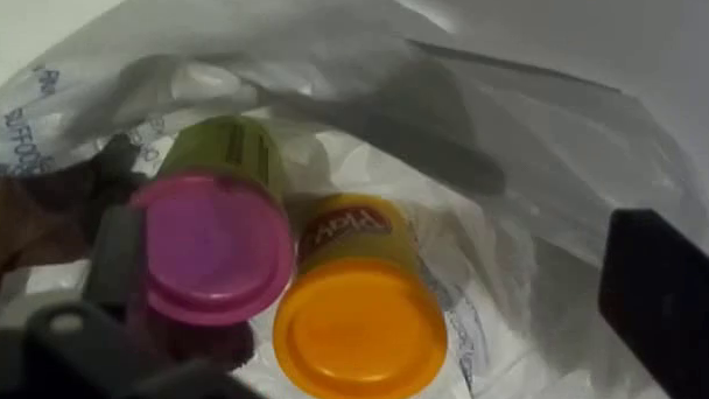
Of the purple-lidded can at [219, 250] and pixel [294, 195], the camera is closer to the purple-lidded can at [219, 250].
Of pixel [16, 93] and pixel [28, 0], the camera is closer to pixel [16, 93].
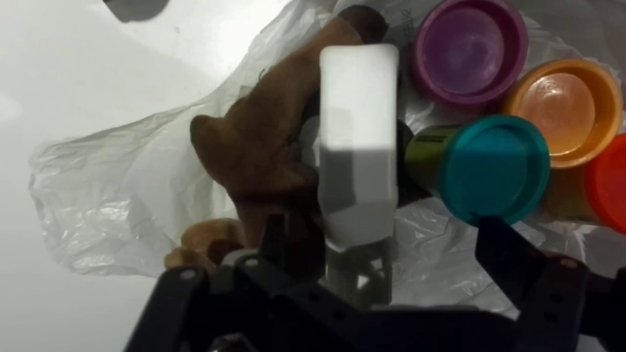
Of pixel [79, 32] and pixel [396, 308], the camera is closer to pixel [396, 308].
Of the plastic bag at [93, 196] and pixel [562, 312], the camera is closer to pixel [562, 312].
